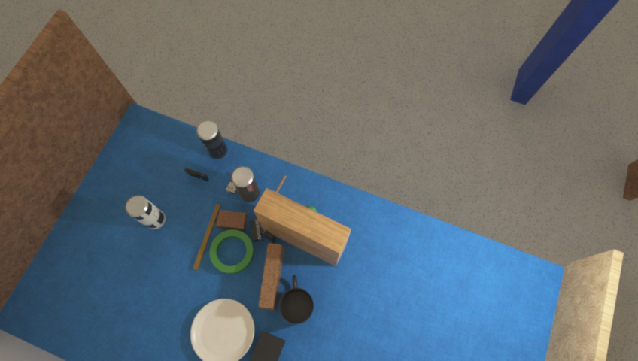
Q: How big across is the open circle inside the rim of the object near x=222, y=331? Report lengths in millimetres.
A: 147
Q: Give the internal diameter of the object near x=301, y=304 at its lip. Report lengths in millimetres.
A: 78
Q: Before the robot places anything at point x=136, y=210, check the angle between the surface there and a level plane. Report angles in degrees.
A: 1
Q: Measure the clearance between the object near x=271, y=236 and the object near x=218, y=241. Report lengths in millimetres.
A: 36
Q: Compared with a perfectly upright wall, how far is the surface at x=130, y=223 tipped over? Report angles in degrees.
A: 90
